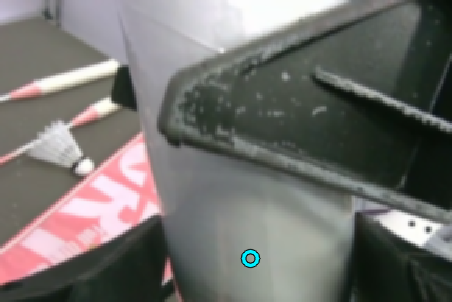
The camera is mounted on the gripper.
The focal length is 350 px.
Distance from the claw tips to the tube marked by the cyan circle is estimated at 5.1 cm.
